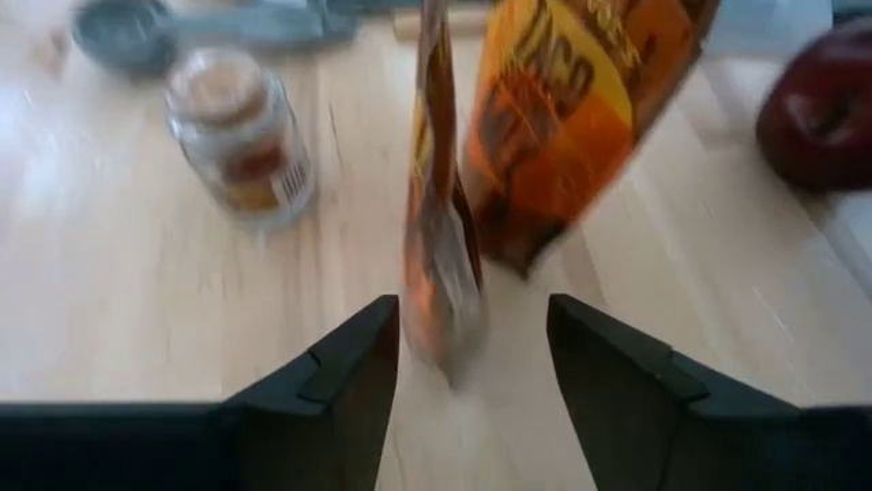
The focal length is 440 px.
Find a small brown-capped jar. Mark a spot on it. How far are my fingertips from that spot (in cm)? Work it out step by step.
Where the fingertips would meet: pixel (479, 319), depth ≈ 10.9 cm
Small brown-capped jar: pixel (244, 130), depth ≈ 14.5 cm
Ahead = object depth - fingertip depth = 14.5 - 10.9 = 3.6 cm
Right of the fingertips ≈ -7.3 cm
Down from the fingertips ≈ -5.6 cm
Total distance = √(ahead² + right² + down²) = √(3.6² + (-7.3)² + (-5.6)²) = 9.9 cm
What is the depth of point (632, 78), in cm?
9.8
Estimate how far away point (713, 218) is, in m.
0.194
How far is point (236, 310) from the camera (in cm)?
16.5
